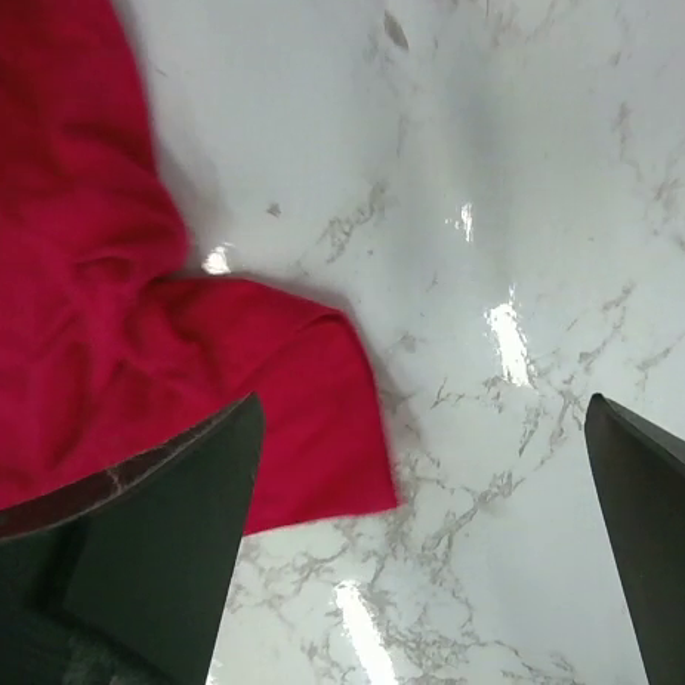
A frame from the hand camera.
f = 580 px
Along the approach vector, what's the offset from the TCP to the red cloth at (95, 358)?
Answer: Depth-wise, along the approach, the red cloth at (95, 358) lies in front of the fingers by 2.3 in.
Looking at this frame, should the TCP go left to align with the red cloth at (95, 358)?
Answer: yes
